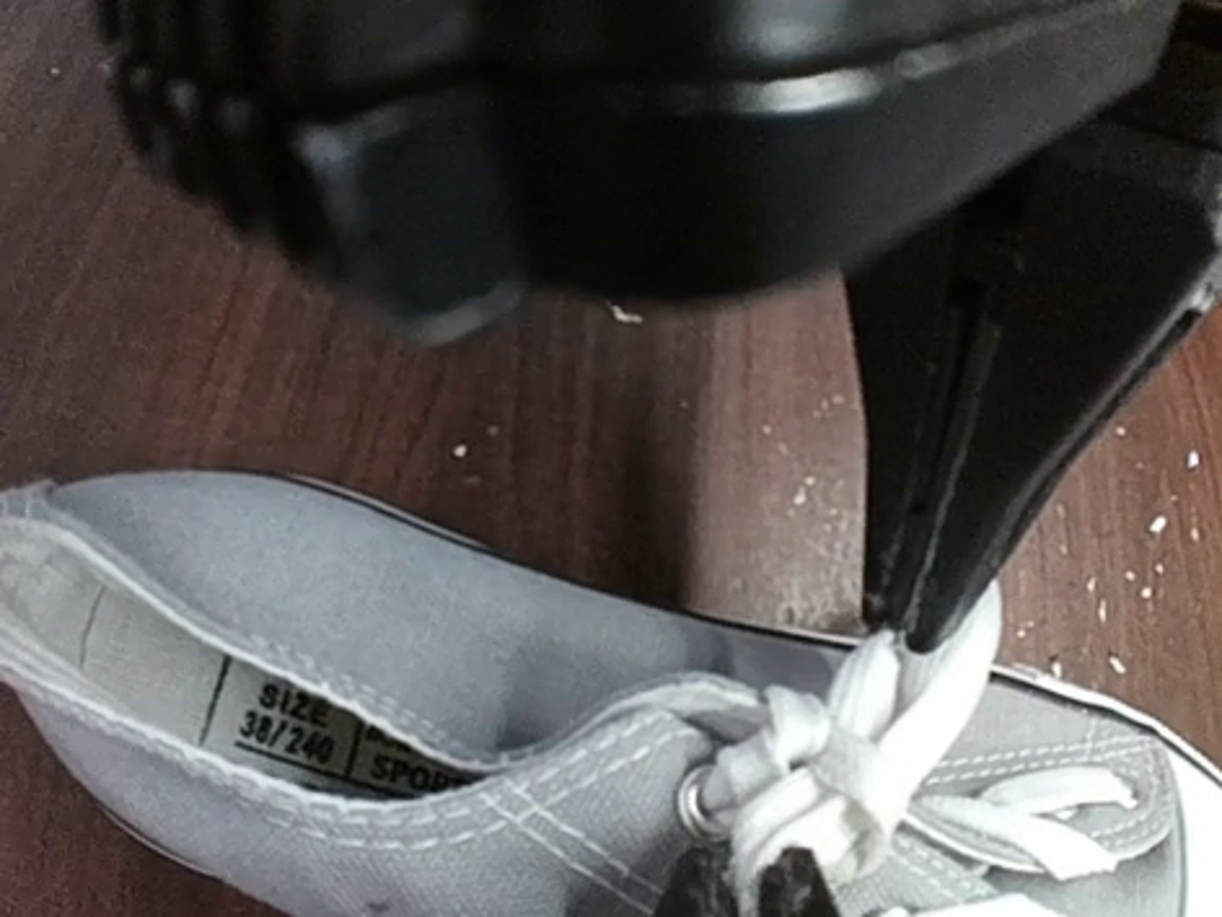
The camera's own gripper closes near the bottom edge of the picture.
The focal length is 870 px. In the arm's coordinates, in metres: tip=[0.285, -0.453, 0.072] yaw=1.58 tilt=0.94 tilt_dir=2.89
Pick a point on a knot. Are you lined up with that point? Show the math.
Knot: at (814, 768)
Spot straight below the gripper: (745, 888)
Offset right in the picture: about 0.007 m
Offset up in the picture: about 0.015 m
Picture right, in the arm's axes = (cos(yaw), sin(yaw)) = (cos(1.58), sin(1.58)) = (-0.009, 1.000)
Picture up, in the arm's axes = (-sin(yaw), cos(yaw)) = (-1.000, -0.009)
Move = offset right * picture right + offset up * picture up = 0.007 * (-0.009, 1.000) + 0.015 * (-1.000, -0.009) = (-0.015, 0.007) m
Target = tip + move = (0.285, -0.453) + (-0.015, 0.007) = (0.270, -0.446) m
Length of the move = sqrt((-0.015)^2 + 0.007^2) = 0.017 m
Lined up (within 0.02 m)? 0.017 < 0.02, so yes
